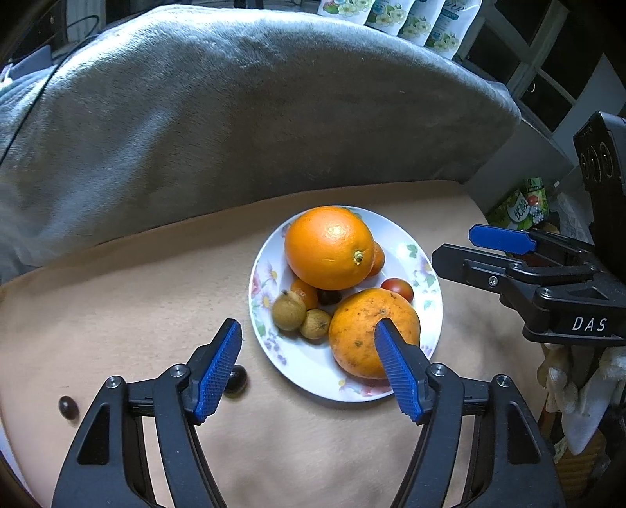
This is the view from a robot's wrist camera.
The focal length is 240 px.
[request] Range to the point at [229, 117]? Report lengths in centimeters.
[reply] 13.5 centimeters
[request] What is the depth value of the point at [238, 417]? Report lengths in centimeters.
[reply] 16.3 centimeters
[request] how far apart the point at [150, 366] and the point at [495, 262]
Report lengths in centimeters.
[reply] 26.1 centimeters
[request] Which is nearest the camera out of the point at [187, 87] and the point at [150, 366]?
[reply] the point at [187, 87]
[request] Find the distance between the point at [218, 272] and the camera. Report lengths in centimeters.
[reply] 21.4 centimeters
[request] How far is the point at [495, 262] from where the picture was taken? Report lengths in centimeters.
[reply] 9.2 centimeters
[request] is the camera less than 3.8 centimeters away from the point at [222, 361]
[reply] no
